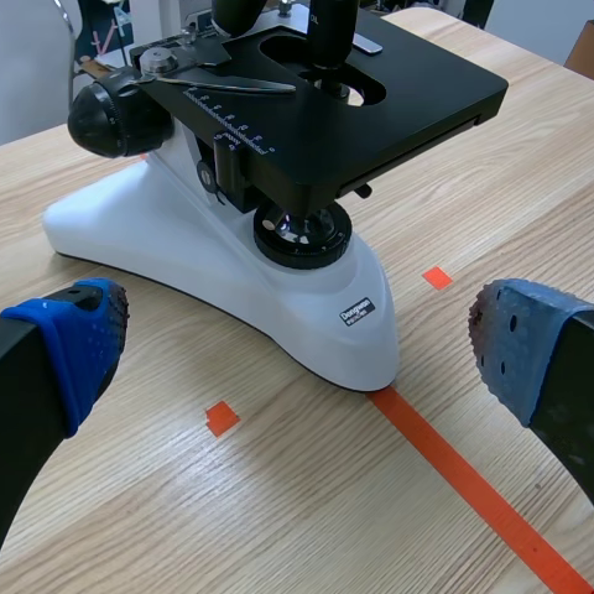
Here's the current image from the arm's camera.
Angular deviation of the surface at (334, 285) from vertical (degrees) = 59
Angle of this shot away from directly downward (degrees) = 39
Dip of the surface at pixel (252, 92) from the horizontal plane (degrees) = 8
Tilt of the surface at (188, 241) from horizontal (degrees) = 31
